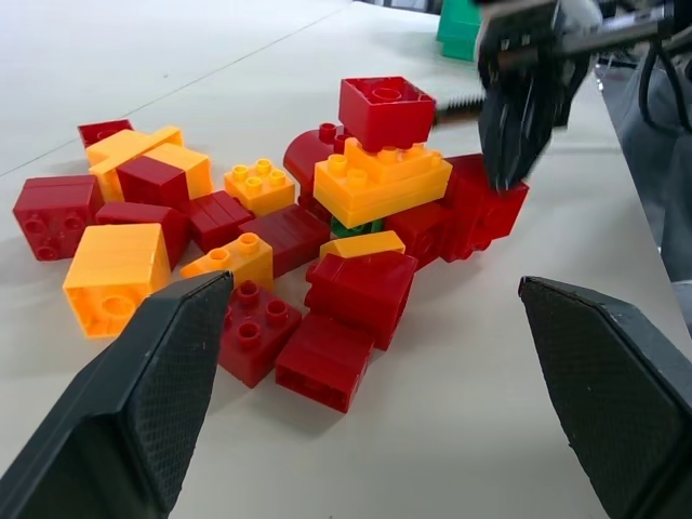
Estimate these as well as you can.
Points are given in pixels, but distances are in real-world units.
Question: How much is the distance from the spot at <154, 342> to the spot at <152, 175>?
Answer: approximately 15.6 cm

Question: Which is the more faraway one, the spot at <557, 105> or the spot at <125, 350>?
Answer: the spot at <557, 105>

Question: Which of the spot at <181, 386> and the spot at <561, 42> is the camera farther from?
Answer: the spot at <561, 42>

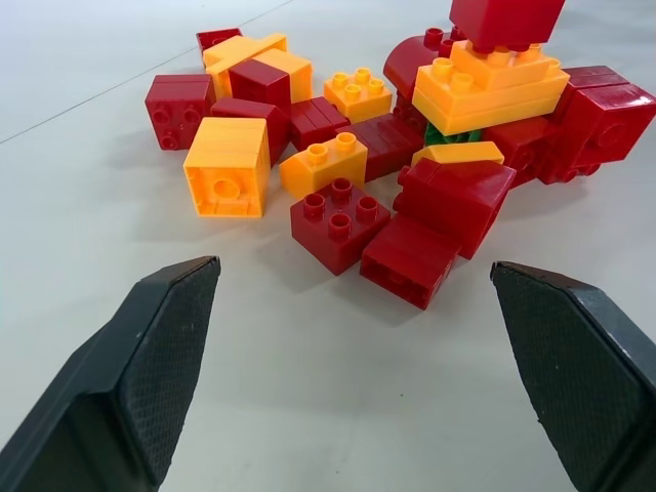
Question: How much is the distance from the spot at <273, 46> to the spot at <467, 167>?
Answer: approximately 15.3 cm

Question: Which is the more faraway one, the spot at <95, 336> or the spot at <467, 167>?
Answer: the spot at <467, 167>

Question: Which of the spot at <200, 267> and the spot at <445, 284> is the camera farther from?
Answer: the spot at <445, 284>

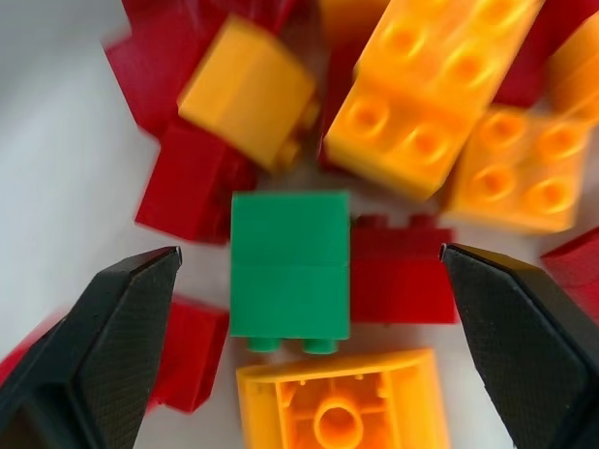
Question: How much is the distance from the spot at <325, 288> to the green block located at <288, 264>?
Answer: approximately 1.1 cm

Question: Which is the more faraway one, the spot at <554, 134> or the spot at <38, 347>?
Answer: the spot at <554, 134>

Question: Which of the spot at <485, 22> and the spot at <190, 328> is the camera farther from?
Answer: the spot at <190, 328>

